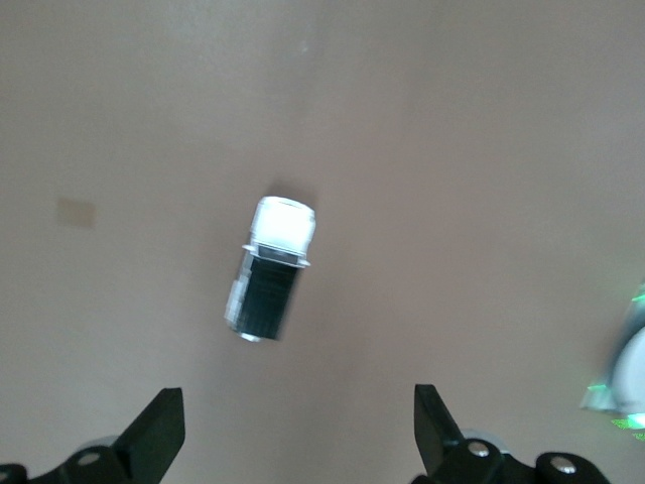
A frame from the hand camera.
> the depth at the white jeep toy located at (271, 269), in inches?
Roughly 13.5 in.
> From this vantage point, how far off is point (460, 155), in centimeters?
Roughly 39.9 cm.
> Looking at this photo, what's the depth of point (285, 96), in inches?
Roughly 13.7 in.
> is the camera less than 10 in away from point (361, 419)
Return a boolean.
False
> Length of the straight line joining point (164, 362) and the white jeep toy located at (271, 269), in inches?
Roughly 5.9 in.
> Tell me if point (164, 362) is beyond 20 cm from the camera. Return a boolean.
True
